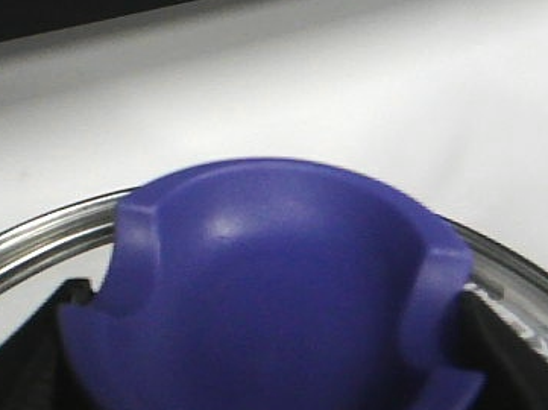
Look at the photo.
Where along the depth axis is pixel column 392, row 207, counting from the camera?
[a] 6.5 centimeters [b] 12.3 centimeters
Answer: b
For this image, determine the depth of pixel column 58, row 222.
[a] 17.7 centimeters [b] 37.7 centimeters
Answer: a
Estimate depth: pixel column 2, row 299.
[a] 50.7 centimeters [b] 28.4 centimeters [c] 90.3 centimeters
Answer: b
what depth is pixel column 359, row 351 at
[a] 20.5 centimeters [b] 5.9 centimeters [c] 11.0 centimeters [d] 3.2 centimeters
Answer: c
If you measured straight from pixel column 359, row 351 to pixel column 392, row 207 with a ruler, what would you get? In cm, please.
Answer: 2.5 centimeters
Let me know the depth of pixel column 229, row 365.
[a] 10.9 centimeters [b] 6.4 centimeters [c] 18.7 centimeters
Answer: a
